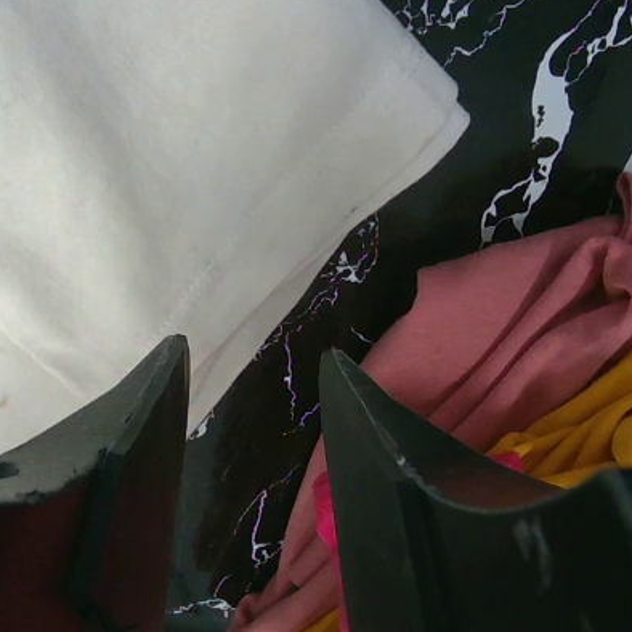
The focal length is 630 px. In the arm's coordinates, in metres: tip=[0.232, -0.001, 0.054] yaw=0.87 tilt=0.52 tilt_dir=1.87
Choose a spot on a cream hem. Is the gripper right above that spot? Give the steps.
Cream hem: pixel (377, 188)
Where the gripper would land: (214, 296)
Gap right in the picture ≈ 0.047 m
Gap up in the picture ≈ 0.029 m
Picture right, in the arm's axes = (cos(yaw), sin(yaw)) = (cos(0.87), sin(0.87)) = (0.645, 0.764)
Picture up, in the arm's axes = (-sin(yaw), cos(yaw)) = (-0.764, 0.645)
Move = gap right × picture right + gap up × picture up = 0.047 × (0.645, 0.764) + 0.029 × (-0.764, 0.645) = (0.008, 0.055) m
New position = tip + move = (0.232, -0.001) + (0.008, 0.055) = (0.240, 0.054) m
Distance to move = √(0.008² + 0.055²) = 0.056 m
Lined up (within 0.02 m)? 0.056 ≥ 0.02, so no
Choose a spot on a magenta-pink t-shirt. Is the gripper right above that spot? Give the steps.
Magenta-pink t-shirt: pixel (509, 321)
Where the gripper would land: (214, 296)
Gap right in the picture ≈ 0.092 m
Gap up in the picture ≈ -0.016 m
Picture right, in the arm's axes = (cos(yaw), sin(yaw)) = (cos(0.87), sin(0.87)) = (0.645, 0.764)
Picture up, in the arm's axes = (-sin(yaw), cos(yaw)) = (-0.764, 0.645)
Move = gap right × picture right + gap up × picture up = 0.092 × (0.645, 0.764) + (-0.016) × (-0.764, 0.645) = (0.072, 0.060) m
New position = tip + move = (0.232, -0.001) + (0.072, 0.060) = (0.304, 0.059) m
Distance to move = √(0.072² + 0.060²) = 0.094 m
Lined up (within 0.02 m)? 0.094 ≥ 0.02, so no
